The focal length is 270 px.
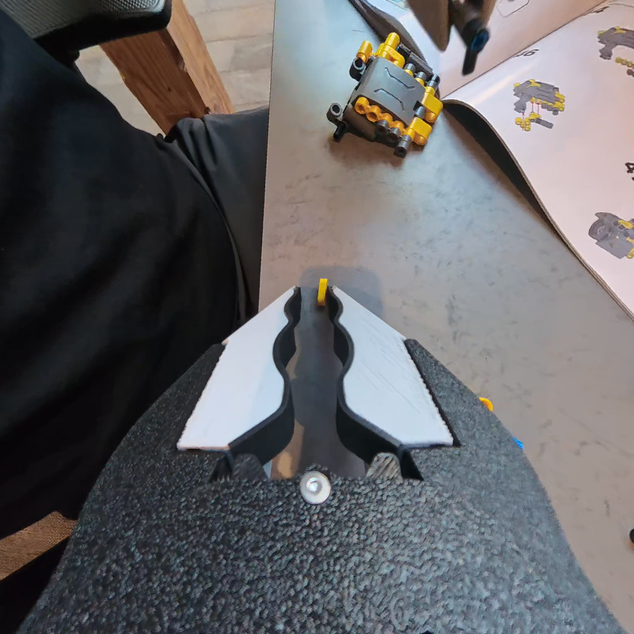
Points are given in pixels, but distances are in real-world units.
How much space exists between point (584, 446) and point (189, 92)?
1.035 m

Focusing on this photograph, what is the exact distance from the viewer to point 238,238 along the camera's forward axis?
257 millimetres

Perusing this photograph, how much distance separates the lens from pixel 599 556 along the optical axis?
0.119 m

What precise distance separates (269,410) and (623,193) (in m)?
0.212

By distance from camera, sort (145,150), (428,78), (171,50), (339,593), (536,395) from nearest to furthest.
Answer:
(339,593)
(536,395)
(428,78)
(145,150)
(171,50)

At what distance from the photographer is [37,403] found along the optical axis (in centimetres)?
13.4

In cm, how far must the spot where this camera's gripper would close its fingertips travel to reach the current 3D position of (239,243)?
14.1

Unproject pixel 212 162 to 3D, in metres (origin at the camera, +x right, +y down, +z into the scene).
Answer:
(-0.103, -0.153, 0.263)

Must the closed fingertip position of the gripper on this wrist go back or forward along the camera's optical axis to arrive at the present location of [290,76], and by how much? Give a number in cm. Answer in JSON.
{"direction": "forward", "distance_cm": 3.2}

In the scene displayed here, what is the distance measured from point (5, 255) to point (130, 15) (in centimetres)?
28.2

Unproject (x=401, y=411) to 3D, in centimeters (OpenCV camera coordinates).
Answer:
(2.3, 2.5, 7.1)

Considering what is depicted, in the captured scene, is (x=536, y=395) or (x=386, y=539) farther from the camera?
(x=536, y=395)

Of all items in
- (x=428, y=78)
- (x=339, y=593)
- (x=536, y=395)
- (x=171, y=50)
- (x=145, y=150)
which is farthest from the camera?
(x=171, y=50)

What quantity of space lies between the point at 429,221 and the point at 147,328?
0.186m

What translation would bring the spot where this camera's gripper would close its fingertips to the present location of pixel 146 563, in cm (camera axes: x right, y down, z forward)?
(-2.6, 5.3, -11.1)

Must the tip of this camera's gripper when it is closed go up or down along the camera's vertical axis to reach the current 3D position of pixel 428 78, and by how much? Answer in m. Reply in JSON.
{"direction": "up", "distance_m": 0.128}

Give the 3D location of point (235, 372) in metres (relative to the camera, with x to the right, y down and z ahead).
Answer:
(-0.025, 0.017, 0.083)

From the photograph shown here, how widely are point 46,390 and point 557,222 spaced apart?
283 mm

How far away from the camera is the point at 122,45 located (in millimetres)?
625

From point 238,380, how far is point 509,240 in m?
0.161

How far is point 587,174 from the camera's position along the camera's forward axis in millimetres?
145

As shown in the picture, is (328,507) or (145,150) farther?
(145,150)

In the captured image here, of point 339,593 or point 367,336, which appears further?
point 367,336

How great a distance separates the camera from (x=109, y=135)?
0.176 metres

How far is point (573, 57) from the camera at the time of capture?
0.147m

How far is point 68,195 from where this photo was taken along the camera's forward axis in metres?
0.145

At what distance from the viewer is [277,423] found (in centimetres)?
6.9
